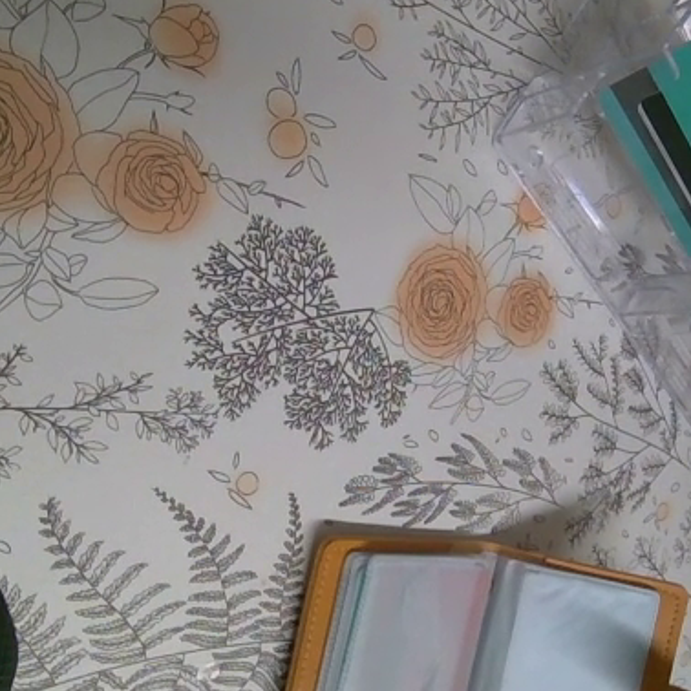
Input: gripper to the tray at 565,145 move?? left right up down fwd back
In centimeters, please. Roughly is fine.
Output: right 8 centimeters, up 3 centimeters and forward 21 centimeters
